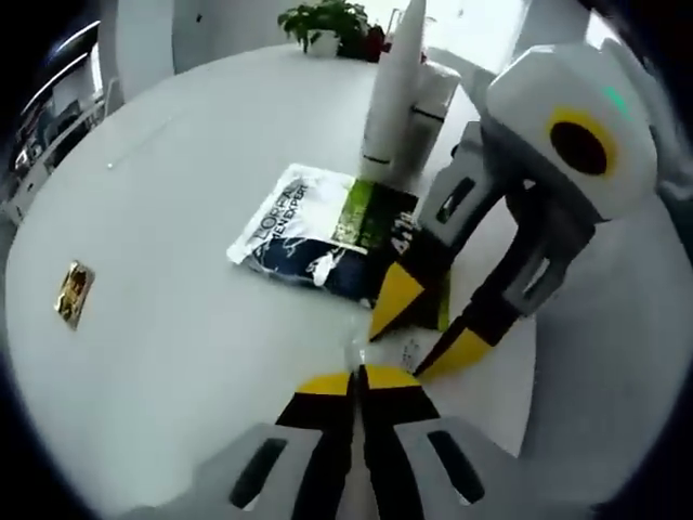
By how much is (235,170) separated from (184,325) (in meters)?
0.153

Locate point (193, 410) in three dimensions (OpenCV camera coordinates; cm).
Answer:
(-9.3, 8.9, 8.9)

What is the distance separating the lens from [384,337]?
0.135 metres

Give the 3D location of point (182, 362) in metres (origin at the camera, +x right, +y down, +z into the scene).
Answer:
(-0.104, 0.063, 0.103)

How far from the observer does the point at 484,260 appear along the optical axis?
0.602ft

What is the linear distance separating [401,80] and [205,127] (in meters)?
0.281

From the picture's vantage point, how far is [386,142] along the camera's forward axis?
164mm

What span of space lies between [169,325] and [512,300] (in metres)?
0.201

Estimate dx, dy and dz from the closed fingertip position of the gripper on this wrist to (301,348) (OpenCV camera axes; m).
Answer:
(-0.026, 0.001, 0.000)

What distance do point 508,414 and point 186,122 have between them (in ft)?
1.729

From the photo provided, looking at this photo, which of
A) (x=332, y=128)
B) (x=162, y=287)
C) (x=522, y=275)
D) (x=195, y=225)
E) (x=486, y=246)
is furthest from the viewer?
(x=332, y=128)

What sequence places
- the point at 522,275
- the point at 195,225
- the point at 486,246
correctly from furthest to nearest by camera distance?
the point at 486,246, the point at 195,225, the point at 522,275

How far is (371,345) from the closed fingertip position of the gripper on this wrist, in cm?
1.7

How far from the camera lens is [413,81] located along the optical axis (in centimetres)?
12.0

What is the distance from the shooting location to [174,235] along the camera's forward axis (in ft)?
0.481

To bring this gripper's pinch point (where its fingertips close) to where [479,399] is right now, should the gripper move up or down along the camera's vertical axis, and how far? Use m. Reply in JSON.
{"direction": "down", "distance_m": 0.046}

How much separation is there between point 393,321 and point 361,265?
4.8 centimetres

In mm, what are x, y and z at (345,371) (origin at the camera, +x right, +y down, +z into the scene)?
(-3, 64, 121)

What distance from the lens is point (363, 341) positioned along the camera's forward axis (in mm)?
132

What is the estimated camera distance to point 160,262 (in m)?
0.133

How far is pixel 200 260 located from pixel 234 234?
33 millimetres

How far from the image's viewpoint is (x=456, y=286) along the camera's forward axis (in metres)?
0.163

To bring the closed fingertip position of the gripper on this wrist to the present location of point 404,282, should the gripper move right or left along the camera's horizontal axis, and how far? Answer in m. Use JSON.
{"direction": "right", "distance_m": 0.029}

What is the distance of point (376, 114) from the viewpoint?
0.483 ft

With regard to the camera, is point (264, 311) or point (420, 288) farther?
point (264, 311)

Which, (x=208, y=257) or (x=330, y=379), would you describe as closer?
(x=330, y=379)

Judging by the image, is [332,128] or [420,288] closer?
[420,288]
